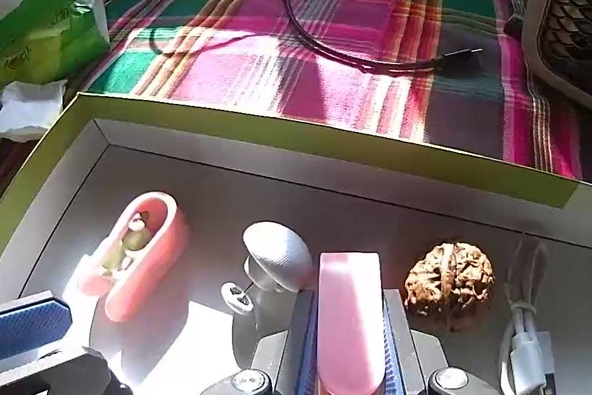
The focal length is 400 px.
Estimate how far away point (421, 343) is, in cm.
9.2
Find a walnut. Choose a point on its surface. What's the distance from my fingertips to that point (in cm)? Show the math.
Where the fingertips would meet: pixel (346, 312), depth ≈ 12.9 cm
Walnut: pixel (449, 283), depth ≈ 11.0 cm
Forward = object depth − fingertip depth = 11.0 − 12.9 = -1.9 cm
Right of the fingertips ≈ 2.9 cm
Down from the fingertips ≈ -1.3 cm
Distance = √(forward² + right² + down²) = √((-1.9)² + 2.9² + (-1.3)²) = 3.7 cm
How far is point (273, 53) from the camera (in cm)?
20.4
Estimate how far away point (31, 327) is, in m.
0.096
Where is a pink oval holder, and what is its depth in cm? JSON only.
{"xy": [130, 286], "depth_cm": 12.2}
